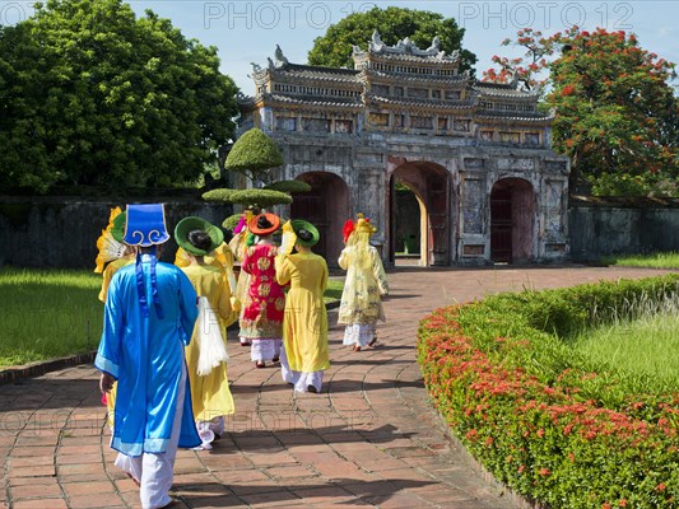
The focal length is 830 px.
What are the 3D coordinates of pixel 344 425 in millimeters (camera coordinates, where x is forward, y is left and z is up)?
(6427, -39, -1325)

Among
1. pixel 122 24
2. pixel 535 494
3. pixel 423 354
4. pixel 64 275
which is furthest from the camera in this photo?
pixel 122 24

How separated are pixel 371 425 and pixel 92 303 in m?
8.58

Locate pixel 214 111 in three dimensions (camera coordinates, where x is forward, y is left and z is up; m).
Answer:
(24.56, 3.70, 4.24)

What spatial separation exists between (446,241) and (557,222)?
429 centimetres

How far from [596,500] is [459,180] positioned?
2386 centimetres

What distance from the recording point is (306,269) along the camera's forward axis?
810 centimetres

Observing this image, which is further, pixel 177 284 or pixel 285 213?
pixel 285 213

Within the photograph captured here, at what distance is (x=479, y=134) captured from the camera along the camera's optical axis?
2806 cm

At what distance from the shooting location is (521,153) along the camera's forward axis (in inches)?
1122

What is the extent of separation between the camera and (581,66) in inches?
1212

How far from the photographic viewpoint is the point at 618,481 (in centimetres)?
393

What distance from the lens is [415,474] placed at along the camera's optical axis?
526 centimetres

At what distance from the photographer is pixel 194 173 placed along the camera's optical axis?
24633 millimetres

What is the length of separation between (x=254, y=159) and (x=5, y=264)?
10766 millimetres

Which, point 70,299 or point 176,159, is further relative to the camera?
point 176,159

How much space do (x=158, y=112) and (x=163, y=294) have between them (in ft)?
61.4

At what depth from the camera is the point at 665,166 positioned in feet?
102

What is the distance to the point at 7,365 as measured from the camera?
27.5 feet

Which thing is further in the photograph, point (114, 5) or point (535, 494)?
point (114, 5)

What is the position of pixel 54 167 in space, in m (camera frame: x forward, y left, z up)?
(22.31, 7.69, 2.35)

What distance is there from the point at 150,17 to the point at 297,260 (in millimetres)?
19692

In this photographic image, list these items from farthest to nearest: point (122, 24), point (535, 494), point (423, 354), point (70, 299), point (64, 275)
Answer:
point (122, 24) > point (64, 275) > point (70, 299) > point (423, 354) > point (535, 494)
